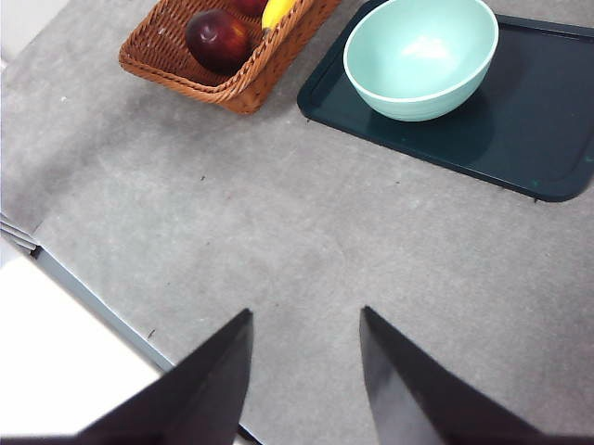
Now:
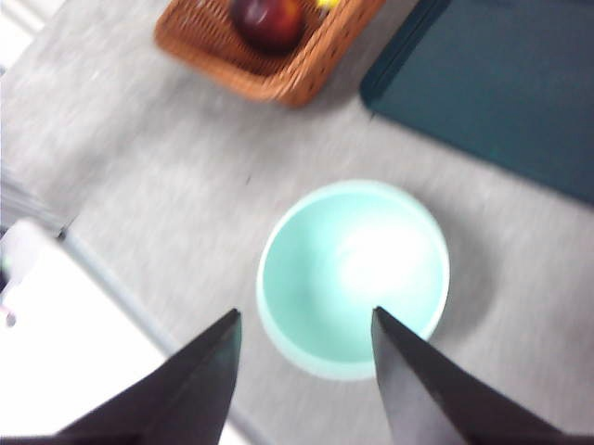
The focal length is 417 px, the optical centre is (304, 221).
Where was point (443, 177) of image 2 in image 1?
[367, 163]
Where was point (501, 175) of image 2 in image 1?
[412, 158]
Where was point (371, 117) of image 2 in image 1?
[307, 121]
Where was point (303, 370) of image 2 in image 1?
hidden
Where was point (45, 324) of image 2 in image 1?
[8, 320]
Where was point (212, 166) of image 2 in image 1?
[170, 169]
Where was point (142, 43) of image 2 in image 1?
[107, 70]
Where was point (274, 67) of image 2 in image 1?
[224, 79]
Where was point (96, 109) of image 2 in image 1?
[63, 128]
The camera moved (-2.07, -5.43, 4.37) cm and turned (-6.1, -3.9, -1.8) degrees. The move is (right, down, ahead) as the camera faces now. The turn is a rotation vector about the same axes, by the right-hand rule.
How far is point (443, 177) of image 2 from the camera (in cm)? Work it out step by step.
Match in image 1: (367, 163)
Lens distortion: small
Without the rotation = (367, 163) rotated by (6.1, 3.9, 1.8) degrees = (401, 118)
Disparity in y = 118 - 177 = -59 px
Pixels from centre = 118 - 221 = -103 px
Depth = (focal length × move down - pixels from centre × move ahead) / disparity = (417 × (-5.43) - (-103) × 4.37) / (-59) = (-2264.31 - (-450.11)) / (-59) = -1814.2 / (-59) = 30.7 cm
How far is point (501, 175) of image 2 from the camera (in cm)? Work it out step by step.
Match in image 1: (412, 158)
Lens distortion: small
Without the rotation = (412, 158) rotated by (6.1, 3.9, 1.8) degrees = (448, 114)
Disparity in y = 114 - 175 = -61 px
Pixels from centre = 114 - 221 = -107 px
Depth = (focal length × move down - pixels from centre × move ahead) / disparity = (417 × (-5.43) - (-107) × 4.37) / (-61) = (-2264.31 - (-467.59)) / (-61) = -1796.72 / (-61) = 29.5 cm
